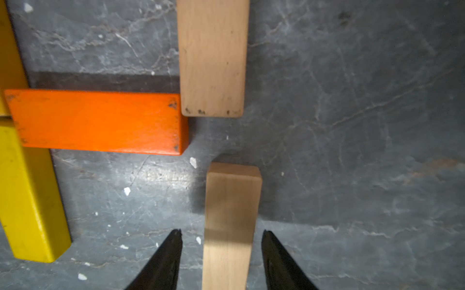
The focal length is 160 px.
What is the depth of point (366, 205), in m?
0.100
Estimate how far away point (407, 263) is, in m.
0.110
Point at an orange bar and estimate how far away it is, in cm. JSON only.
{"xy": [98, 122], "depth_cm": 8.3}
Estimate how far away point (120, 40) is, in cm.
8.4
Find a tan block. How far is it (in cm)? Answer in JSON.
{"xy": [231, 213], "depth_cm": 9.0}
